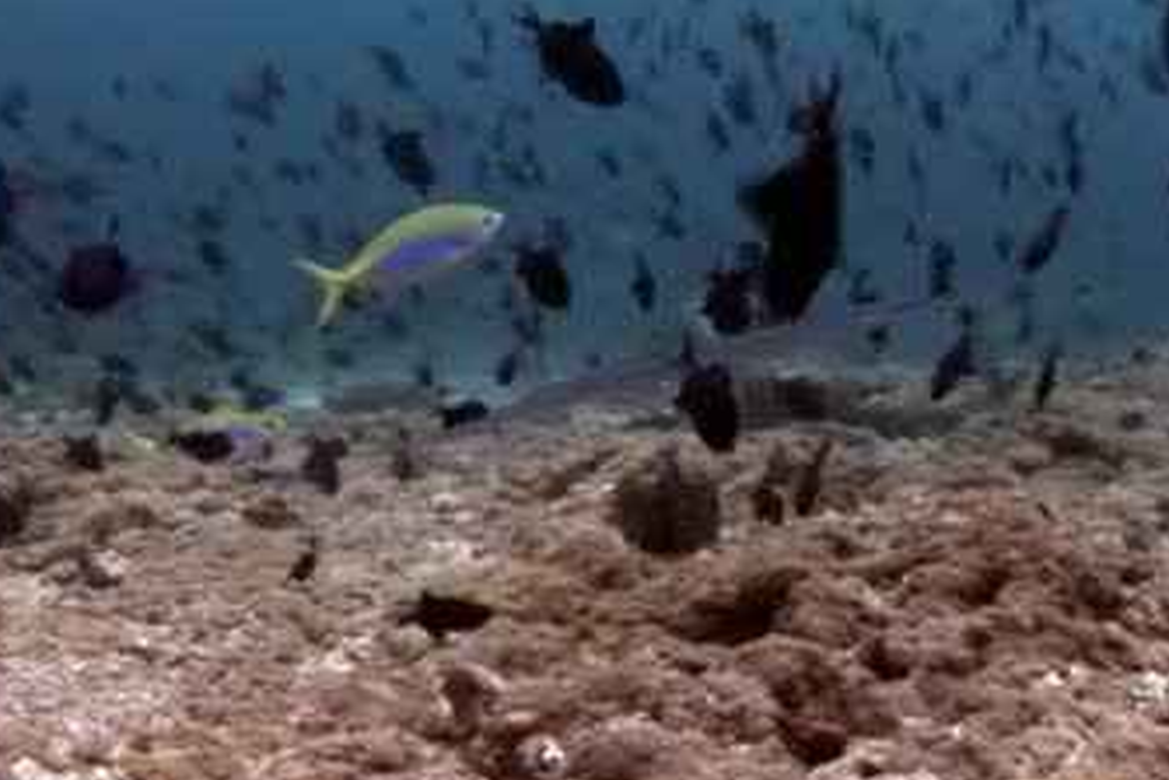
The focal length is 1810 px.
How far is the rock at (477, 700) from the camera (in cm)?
509.8
